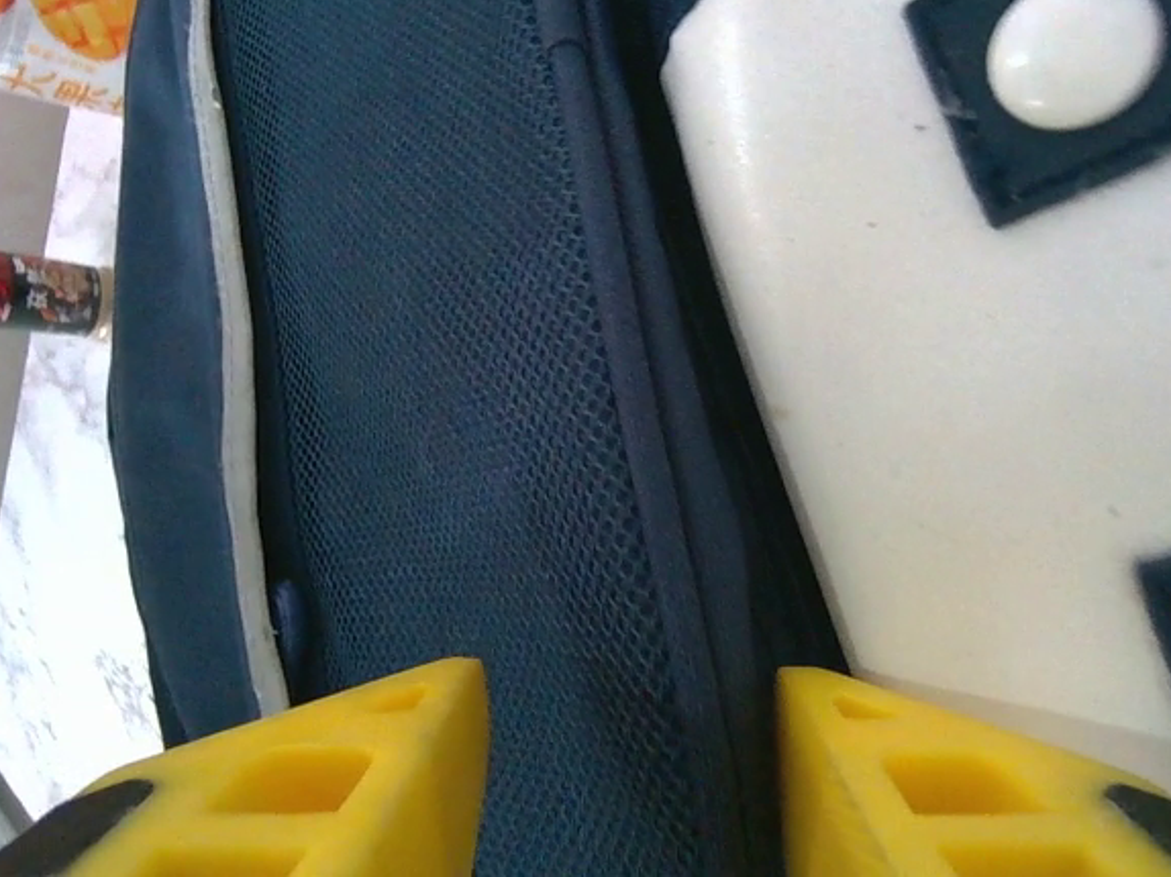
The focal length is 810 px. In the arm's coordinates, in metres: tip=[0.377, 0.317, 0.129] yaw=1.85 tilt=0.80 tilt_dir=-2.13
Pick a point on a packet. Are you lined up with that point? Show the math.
Packet: pixel (52, 5)
Spot straight below the gripper: (644, 699)
Error right in the picture ≈ -0.329 m
Error up in the picture ≈ 0.233 m
Picture right, in the arm's axes = (cos(yaw), sin(yaw)) = (cos(1.85), sin(1.85)) = (-0.276, 0.961)
Picture up, in the arm's axes = (-sin(yaw), cos(yaw)) = (-0.961, -0.276)
Move = error right * picture right + error up * picture up = -0.329 * (-0.276, 0.961) + 0.233 * (-0.961, -0.276) = (-0.133, -0.380) m
Target = tip + move = (0.377, 0.317) + (-0.133, -0.380) = (0.244, -0.063) m
Distance to move = sqrt((-0.133)^2 + (-0.380)^2) = 0.403 m
Lined up (within 0.02 m)? 0.403 >= 0.02, so no
